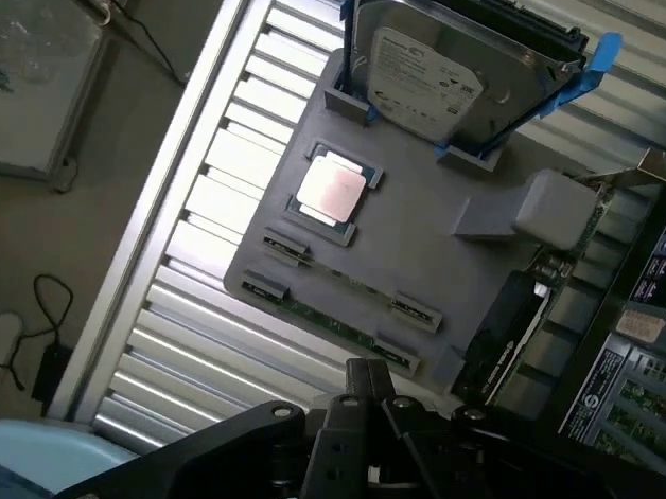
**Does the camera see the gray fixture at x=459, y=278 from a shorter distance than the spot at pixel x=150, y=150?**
yes

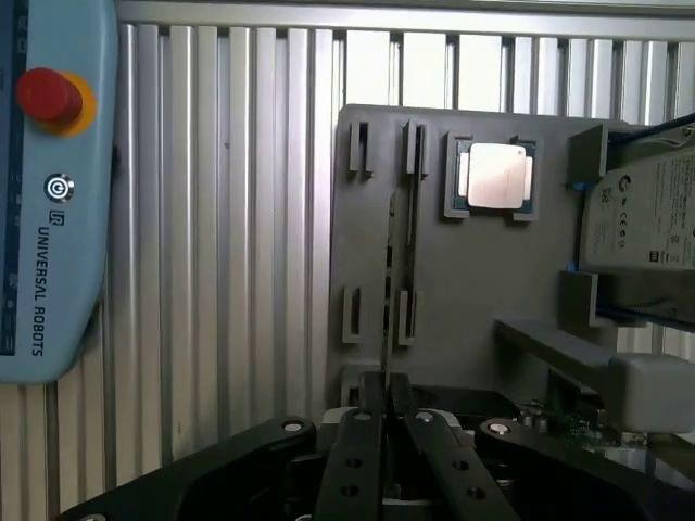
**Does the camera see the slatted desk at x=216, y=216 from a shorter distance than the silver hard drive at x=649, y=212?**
no

